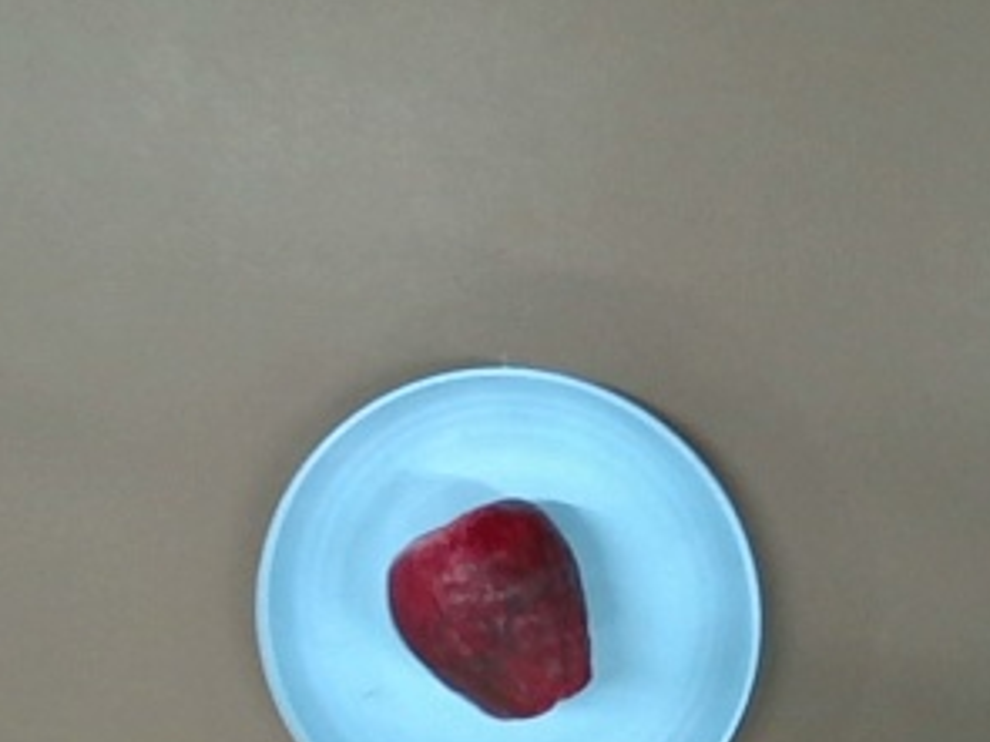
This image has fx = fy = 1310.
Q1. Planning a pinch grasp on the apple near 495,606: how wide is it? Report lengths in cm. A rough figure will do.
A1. Roughly 6 centimeters

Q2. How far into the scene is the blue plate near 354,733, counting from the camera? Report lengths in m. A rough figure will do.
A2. Roughly 0.54 meters

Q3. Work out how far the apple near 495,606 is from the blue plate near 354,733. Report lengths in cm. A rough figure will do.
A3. Roughly 11 centimeters

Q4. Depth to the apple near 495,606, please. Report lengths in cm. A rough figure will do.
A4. Roughly 47 centimeters

